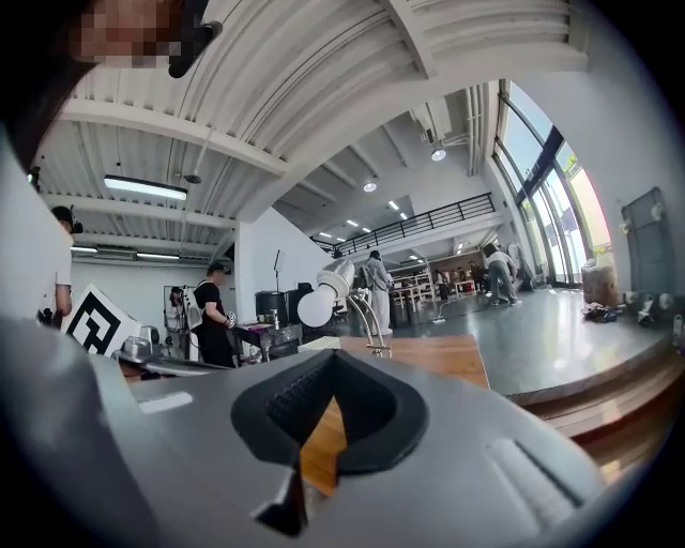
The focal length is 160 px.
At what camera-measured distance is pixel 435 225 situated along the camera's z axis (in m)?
5.909

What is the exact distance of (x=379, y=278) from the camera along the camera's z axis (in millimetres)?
2812

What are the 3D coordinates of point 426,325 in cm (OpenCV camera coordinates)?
(167.1, 105.9, 278.9)

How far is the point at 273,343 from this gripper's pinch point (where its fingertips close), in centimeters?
166.5

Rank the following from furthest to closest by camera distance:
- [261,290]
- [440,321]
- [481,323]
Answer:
[261,290] → [440,321] → [481,323]

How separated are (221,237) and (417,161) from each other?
7.876m

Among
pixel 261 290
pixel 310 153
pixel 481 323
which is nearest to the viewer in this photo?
pixel 310 153

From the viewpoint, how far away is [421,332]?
2489mm

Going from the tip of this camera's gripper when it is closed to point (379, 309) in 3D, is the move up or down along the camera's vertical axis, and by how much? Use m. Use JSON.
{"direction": "down", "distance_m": 0.640}

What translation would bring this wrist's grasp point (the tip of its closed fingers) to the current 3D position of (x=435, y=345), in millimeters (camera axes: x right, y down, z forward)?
(567, 383, 709)

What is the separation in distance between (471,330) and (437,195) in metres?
5.869

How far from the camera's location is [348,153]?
5.584m

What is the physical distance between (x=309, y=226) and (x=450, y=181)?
742.8cm

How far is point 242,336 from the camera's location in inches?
66.54

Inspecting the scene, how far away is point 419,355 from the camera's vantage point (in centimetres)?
73.8

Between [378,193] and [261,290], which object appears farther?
[378,193]

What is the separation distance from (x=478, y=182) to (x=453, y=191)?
1.102 m

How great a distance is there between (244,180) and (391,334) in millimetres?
3500

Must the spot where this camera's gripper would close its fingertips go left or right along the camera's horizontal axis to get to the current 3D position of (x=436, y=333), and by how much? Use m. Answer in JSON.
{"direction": "right", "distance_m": 1.558}

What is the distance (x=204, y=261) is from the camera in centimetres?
448.3

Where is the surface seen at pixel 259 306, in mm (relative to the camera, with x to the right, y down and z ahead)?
(-1669, 758, 3160)

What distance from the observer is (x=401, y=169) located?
6.347 metres

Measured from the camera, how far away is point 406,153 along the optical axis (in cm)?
543.4

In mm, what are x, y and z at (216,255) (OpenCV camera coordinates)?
(-3694, -463, 4207)

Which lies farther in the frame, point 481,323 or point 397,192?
point 397,192

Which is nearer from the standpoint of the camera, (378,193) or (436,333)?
(436,333)

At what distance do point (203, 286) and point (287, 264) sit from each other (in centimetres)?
267.6
